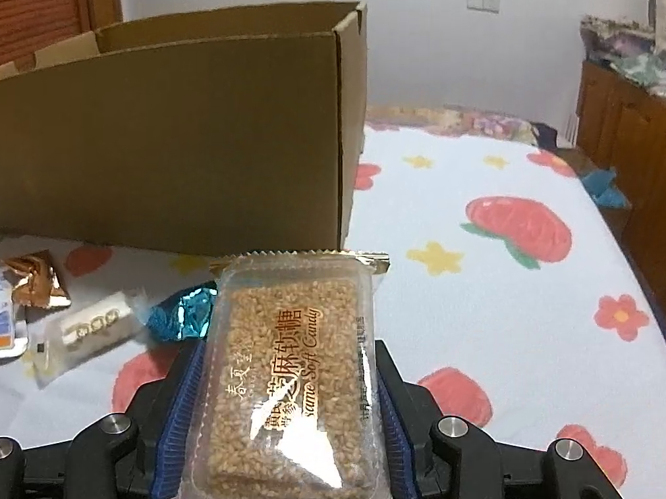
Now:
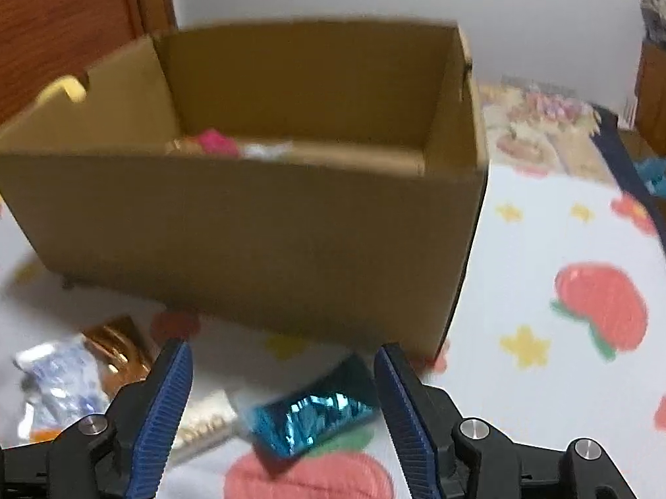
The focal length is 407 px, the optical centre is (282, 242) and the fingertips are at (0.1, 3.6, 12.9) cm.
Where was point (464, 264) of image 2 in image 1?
[338, 132]
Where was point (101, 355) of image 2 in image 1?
[16, 278]
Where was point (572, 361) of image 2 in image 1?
[489, 269]
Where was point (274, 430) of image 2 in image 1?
[165, 322]
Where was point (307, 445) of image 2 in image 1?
[201, 335]
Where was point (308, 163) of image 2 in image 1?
[195, 40]
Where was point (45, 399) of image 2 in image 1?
out of view
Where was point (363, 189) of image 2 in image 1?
[239, 56]
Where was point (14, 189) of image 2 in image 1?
out of view
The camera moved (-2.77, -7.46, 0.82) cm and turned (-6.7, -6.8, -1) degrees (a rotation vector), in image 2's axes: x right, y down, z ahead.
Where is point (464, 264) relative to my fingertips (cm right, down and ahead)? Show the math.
Match in image 1: (338, 132)
Lens distortion: noticeable, but triangulation still works here
Corrected for the turn = (338, 132) rotated by (6.7, 6.8, 1) degrees = (394, 77)
Shift in y = 77 - 264 = -187 px
Pixels from centre = 77 - 242 = -165 px
Depth = (focal length * move down - pixels from centre * move ahead) / shift = (407 * (-7.46) - (-165) * 0.82) / (-187) = (-3036.22 - (-135.3)) / (-187) = -2900.92 / (-187) = 15.5 cm
Right of the camera: about 7.5 cm
Down from the camera: about 0.9 cm
From the fingertips = (right, down, depth) - fingertips = (7.5, 0.9, 15.5) - (0.1, 3.6, 12.9) = (7.4, -2.7, 2.6) cm
Would closing now pinch that exact spot? no
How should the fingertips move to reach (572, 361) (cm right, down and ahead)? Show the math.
Match in image 1: (489, 269)
Lens distortion: too large to triangulate
Depth: about 18.2 cm
Right of the camera: about 16.6 cm
Down from the camera: about 6.8 cm
From the fingertips = (right, down, depth) - fingertips = (16.6, 6.8, 18.2) - (0.1, 3.6, 12.9) = (16.5, 3.2, 5.3) cm
Would closing now pinch that exact spot? no
